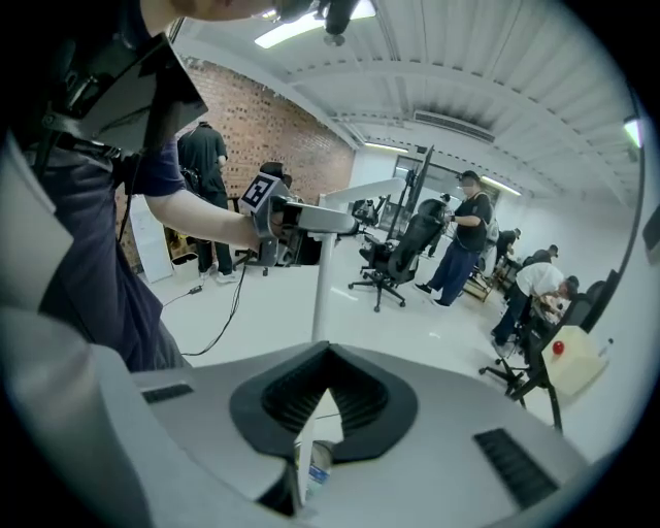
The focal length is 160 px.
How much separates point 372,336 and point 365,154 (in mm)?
5177

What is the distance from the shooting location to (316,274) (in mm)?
1944

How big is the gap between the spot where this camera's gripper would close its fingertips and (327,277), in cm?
12.0

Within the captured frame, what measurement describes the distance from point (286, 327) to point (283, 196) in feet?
3.868

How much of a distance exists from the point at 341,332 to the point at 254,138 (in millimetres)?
2778

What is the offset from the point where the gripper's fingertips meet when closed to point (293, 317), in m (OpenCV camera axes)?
(-0.295, 0.433, 1.183)

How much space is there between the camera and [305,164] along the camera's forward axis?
2995mm

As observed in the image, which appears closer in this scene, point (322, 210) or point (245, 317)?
point (322, 210)

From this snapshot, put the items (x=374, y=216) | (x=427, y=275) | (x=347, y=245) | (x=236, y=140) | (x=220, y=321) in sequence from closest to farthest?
(x=220, y=321)
(x=236, y=140)
(x=427, y=275)
(x=347, y=245)
(x=374, y=216)

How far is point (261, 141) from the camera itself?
195.3cm

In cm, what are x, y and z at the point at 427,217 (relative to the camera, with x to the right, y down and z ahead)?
(79.9, -35.5, 110.7)

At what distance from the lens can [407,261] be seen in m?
1.347

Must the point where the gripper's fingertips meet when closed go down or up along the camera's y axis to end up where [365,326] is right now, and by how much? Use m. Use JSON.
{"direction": "down", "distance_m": 0.540}

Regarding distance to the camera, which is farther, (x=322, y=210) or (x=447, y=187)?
(x=447, y=187)

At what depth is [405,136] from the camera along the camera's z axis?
10.279 ft

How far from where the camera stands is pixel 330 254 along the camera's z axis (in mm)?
224

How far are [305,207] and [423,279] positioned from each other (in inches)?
107.17

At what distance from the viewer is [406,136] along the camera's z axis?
10.178ft

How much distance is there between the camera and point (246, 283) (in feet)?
5.059

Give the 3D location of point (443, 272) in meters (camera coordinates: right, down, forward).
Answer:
(1.548, 0.156, 1.801)

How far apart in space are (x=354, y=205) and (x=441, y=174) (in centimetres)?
290.1

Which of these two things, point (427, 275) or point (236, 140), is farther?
point (427, 275)

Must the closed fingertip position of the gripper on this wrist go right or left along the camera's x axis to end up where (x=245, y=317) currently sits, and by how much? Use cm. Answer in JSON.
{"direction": "left", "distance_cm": 68.2}

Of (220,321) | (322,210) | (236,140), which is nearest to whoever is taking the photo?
(322,210)

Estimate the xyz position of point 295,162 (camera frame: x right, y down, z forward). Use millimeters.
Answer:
(-642, -1941, 2729)

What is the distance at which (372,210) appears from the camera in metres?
3.567

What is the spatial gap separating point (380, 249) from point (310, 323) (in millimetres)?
949
